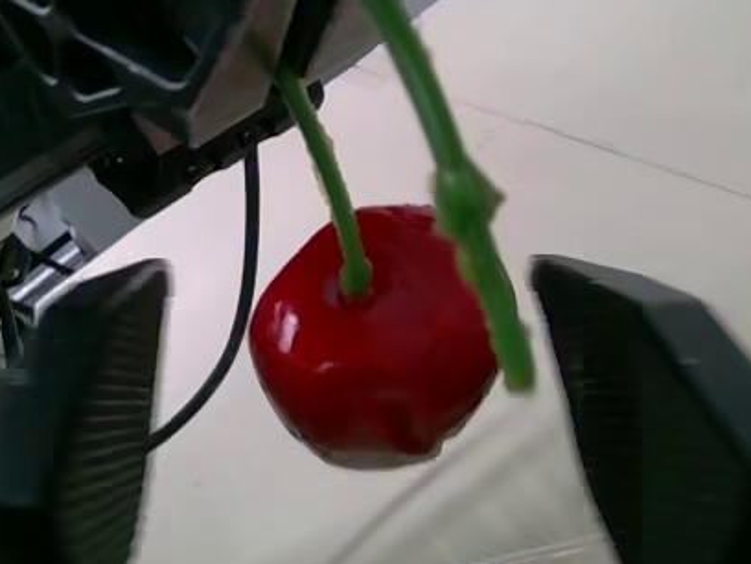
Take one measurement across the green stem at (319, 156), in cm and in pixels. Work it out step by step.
Real span ≈ 2.9 cm
Edges: (294, 74), (362, 296)
Span in pixels = √((362 - 294)² + (296 - 74)²) = 232 px
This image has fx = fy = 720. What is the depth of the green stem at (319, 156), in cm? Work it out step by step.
Distance from the camera = focal length · real span / span in pixels = 720 · 2.9 / 232 = 9.0 cm
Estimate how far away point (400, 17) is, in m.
0.066
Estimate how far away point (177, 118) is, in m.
0.075
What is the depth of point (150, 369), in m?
0.082
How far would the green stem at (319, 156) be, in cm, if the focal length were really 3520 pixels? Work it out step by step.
Distance from the camera = focal length · real span / span in pixels = 3520 · 2.9 / 232 = 44.0 cm
